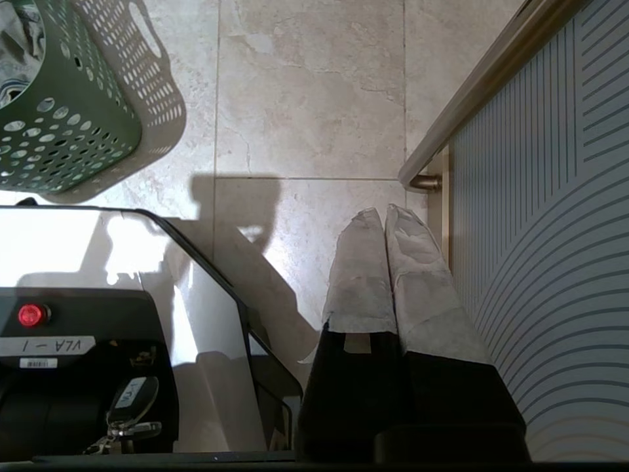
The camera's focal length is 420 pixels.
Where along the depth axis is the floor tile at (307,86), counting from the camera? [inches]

around 29.1 inches

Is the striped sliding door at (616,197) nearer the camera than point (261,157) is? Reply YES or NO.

YES

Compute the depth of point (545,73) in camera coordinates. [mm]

around 339 millimetres

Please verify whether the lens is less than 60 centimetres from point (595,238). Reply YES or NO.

YES

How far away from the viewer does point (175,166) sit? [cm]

around 74.0 centimetres

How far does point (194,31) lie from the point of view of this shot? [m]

around 0.753 metres

